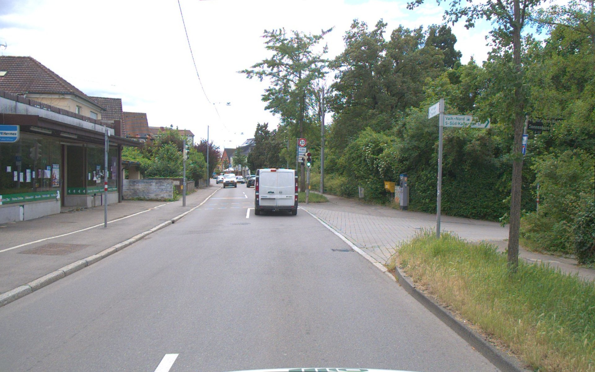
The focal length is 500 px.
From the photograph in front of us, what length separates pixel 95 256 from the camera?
34.6 ft

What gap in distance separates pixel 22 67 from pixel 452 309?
43597 millimetres

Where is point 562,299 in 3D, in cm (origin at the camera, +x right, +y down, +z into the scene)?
(276, 118, 531)

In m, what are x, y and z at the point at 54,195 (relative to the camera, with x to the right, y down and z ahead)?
(-9.79, 0.47, 19.73)

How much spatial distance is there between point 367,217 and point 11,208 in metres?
13.8

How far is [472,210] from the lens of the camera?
2424 cm

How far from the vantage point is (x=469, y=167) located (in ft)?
78.1

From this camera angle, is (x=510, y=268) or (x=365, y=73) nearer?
(x=510, y=268)

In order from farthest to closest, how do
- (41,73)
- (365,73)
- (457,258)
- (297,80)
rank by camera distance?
1. (41,73)
2. (297,80)
3. (365,73)
4. (457,258)

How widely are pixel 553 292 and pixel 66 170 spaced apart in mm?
22515

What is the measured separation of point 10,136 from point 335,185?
28575 millimetres

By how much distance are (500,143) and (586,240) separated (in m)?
15.4

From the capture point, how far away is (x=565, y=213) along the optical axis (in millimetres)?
13117

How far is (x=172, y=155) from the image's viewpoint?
4254cm

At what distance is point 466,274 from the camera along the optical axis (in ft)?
21.3

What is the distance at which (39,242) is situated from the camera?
12.1 metres

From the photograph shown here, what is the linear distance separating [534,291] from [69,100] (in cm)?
3874

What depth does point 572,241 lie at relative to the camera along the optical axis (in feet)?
35.0

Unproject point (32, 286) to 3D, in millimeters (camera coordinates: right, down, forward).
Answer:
(-4160, 1518, 7703)

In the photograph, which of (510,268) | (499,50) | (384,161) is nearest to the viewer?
(499,50)

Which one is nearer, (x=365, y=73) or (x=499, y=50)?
(x=499, y=50)

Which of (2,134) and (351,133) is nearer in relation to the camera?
(2,134)

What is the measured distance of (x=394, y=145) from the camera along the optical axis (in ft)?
84.1
